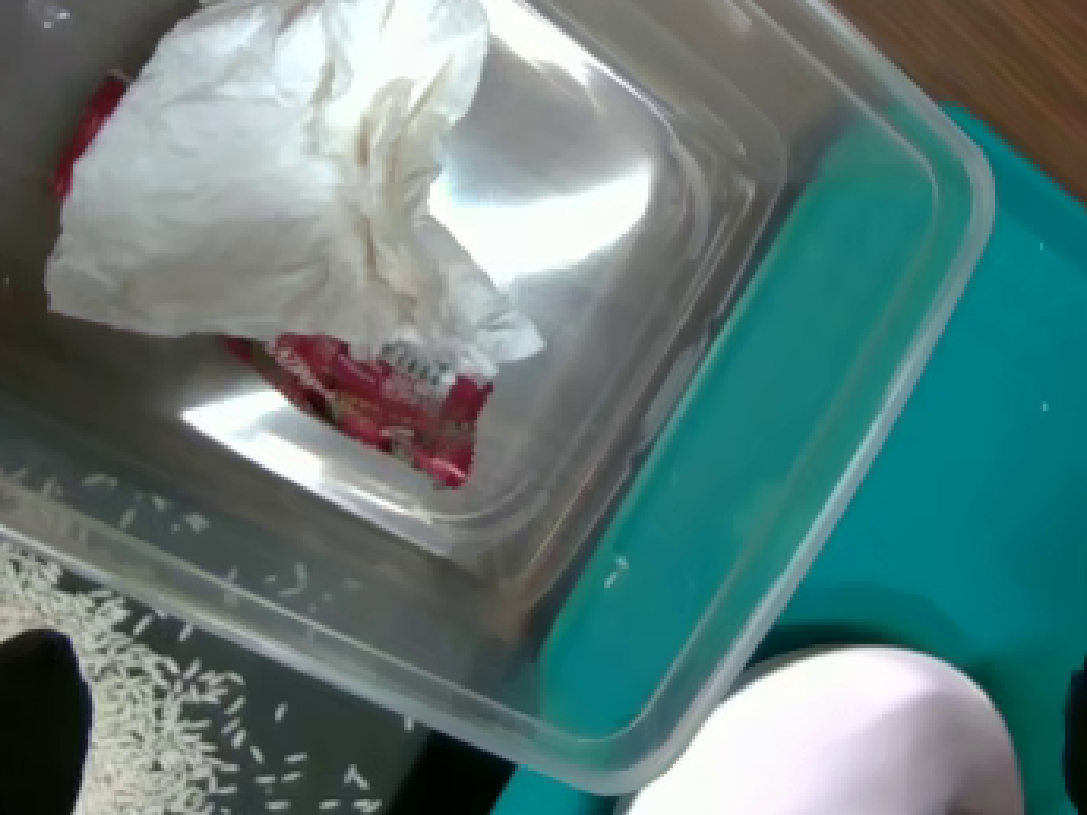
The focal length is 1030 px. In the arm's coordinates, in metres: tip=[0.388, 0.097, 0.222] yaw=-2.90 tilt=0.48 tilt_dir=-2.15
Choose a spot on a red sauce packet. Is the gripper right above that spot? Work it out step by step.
Red sauce packet: at (393, 399)
Spot straight below the gripper: (328, 362)
Error right in the picture ≈ 0.018 m
Error up in the picture ≈ -0.012 m
Picture right, in the arm's axes = (cos(yaw), sin(yaw)) = (cos(-2.90), sin(-2.90)) = (-0.971, -0.239)
Picture up, in the arm's axes = (-sin(yaw), cos(yaw)) = (0.239, -0.971)
Move = error right × picture right + error up × picture up = 0.018 × (-0.971, -0.239) + (-0.012) × (0.239, -0.971) = (-0.020, 0.007) m
Goal = tip + move = (0.388, 0.097) + (-0.020, 0.007) = (0.368, 0.104) m
Length of the move = √((-0.020)² + 0.007²) = 0.021 m
Lined up (within 0.02 m)? 0.021 ≥ 0.02, so no
